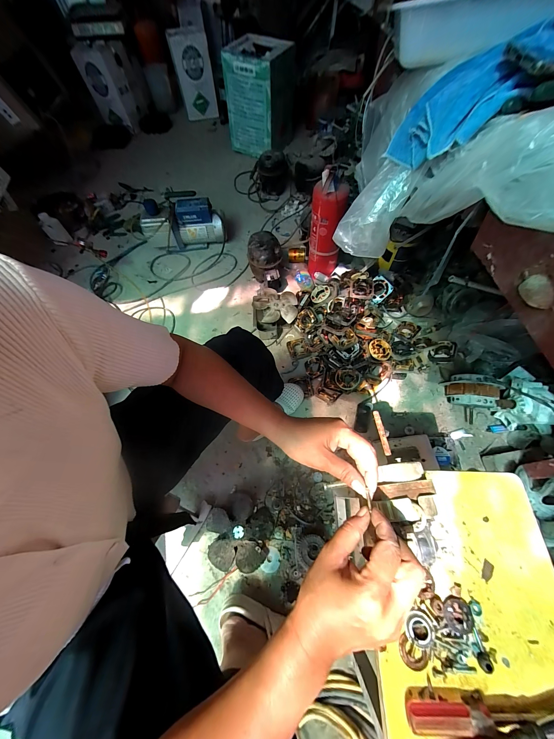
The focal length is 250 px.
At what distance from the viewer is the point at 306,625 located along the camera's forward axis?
8.89 inches

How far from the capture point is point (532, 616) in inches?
12.00

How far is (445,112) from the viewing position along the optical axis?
0.406m

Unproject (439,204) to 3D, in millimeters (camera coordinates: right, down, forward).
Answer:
(290, -293, 447)

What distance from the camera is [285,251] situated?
1.238m

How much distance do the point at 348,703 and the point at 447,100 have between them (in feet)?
3.898

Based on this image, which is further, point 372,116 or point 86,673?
point 372,116

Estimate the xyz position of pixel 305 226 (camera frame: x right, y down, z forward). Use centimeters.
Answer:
(13.3, -66.1, 116.3)

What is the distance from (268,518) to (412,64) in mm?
1080

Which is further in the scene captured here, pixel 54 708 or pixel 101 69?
pixel 101 69

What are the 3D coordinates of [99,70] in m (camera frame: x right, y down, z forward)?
(-1.047, -1.763, 1.482)

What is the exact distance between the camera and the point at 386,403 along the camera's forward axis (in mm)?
885

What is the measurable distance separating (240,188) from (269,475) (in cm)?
162.8

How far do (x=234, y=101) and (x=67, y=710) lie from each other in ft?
7.133

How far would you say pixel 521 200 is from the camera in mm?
311

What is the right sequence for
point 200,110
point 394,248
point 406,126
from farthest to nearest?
point 200,110 → point 394,248 → point 406,126

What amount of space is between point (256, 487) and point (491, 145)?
87.9cm

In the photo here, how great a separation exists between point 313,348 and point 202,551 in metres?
0.734

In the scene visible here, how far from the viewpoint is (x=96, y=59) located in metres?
1.446

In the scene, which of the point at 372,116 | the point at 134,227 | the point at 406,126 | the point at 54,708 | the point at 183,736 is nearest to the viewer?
the point at 183,736

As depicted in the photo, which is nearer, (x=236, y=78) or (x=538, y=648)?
(x=538, y=648)

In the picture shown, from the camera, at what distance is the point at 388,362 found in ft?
2.880

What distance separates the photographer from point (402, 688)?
0.941ft
